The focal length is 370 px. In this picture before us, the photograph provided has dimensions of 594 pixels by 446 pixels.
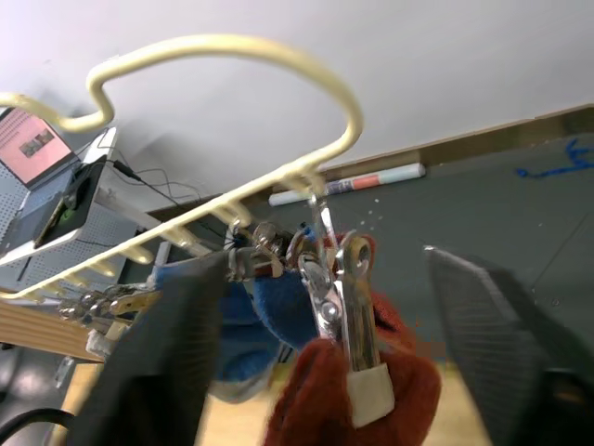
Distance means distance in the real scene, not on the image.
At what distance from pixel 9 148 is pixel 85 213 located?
45.3cm

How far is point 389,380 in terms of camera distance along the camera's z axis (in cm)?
10.1

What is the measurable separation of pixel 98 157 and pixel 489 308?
1.165 metres

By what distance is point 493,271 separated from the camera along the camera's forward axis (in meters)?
0.083

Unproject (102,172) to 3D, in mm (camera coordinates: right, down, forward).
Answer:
(-547, -132, 1009)

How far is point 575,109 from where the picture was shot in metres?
0.961

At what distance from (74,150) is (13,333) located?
912 millimetres

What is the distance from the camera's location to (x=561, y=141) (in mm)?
1027

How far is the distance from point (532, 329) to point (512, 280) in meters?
0.015

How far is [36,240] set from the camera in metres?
1.005

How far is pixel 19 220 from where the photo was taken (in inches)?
45.78

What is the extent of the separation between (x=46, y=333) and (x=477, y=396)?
1.903 feet

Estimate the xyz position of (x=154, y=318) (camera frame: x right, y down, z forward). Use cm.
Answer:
(-3.0, 2.1, 7.6)

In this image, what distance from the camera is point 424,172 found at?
1219 mm

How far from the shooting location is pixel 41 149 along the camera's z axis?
1.129m

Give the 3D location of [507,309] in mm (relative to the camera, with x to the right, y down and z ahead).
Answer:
(42, 18, 71)

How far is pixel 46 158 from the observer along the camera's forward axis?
114.3 cm
